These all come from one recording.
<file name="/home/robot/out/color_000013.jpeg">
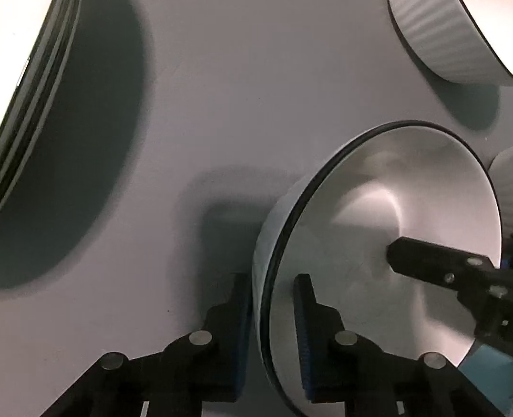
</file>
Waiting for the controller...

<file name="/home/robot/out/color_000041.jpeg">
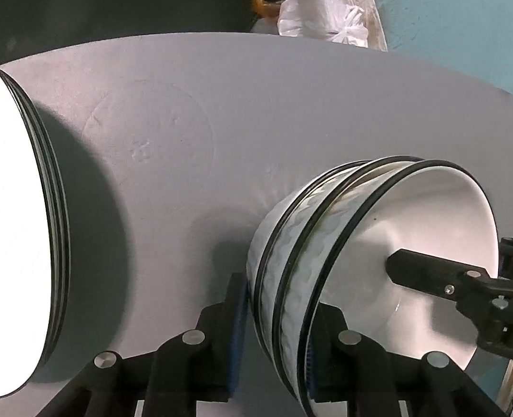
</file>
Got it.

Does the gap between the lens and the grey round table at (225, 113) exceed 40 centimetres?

no

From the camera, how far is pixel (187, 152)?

Estimated at 14.7 centimetres.

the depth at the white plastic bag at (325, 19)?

About 50.0 centimetres from the camera.

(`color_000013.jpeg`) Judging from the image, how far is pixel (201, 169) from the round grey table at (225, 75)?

I'd say 4.4 centimetres.

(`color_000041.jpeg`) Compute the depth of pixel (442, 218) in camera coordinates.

Depth: 11.2 centimetres.

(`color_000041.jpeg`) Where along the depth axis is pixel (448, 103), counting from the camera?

Maybe 20.4 centimetres.

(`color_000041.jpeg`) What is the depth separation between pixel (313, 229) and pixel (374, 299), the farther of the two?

5.5 centimetres, approximately.

